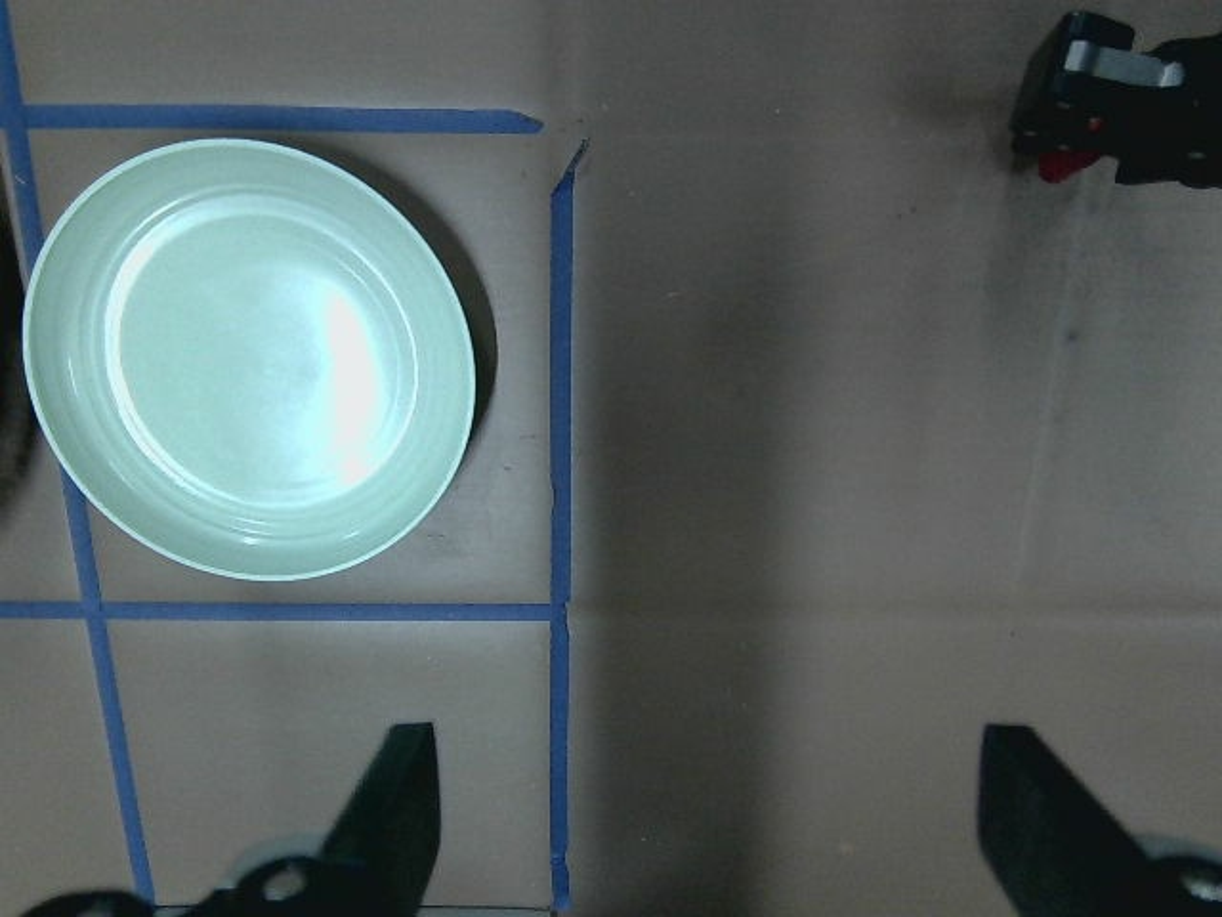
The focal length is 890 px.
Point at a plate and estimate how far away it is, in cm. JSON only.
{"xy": [252, 367], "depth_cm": 41.8}
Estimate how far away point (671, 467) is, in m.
0.44
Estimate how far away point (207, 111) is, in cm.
38.9
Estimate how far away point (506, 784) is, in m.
0.49
